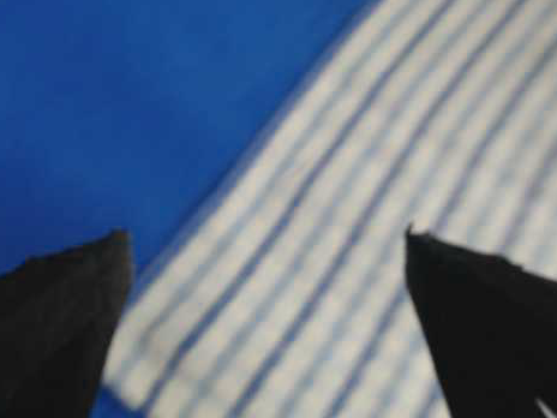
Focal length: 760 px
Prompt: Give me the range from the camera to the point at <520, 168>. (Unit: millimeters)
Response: 338 mm

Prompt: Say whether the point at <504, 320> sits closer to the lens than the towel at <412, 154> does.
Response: yes

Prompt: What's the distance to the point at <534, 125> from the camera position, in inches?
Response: 13.8 in

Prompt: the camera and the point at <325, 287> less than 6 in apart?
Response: no

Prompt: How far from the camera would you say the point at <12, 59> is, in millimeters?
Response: 336 mm

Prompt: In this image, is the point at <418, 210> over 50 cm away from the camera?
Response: no

